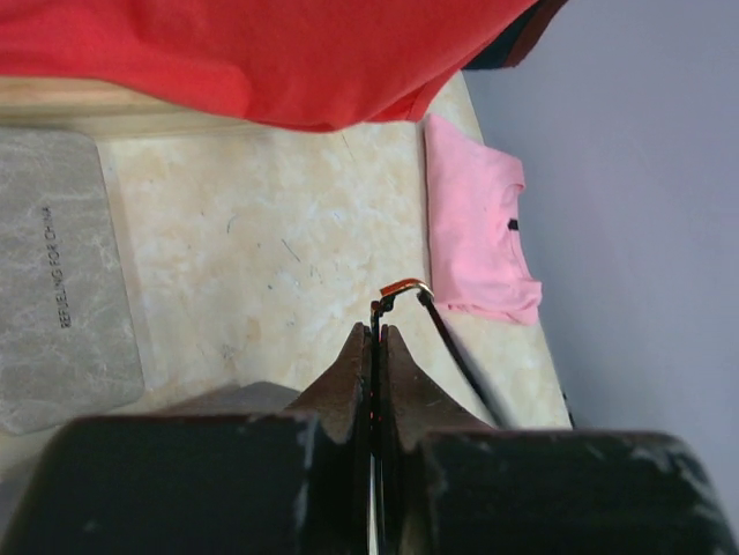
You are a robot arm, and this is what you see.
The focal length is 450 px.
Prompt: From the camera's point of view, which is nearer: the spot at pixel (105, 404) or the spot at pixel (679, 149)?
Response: The spot at pixel (105, 404).

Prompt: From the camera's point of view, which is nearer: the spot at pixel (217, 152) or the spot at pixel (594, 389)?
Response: The spot at pixel (217, 152).

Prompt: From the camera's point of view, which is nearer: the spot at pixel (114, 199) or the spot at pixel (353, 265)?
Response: The spot at pixel (114, 199).

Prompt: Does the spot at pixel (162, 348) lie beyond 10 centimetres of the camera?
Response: Yes.

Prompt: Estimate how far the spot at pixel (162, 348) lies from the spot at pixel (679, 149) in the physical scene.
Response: 60.7 centimetres.

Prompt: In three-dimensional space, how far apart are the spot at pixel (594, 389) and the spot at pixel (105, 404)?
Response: 65.7 centimetres.

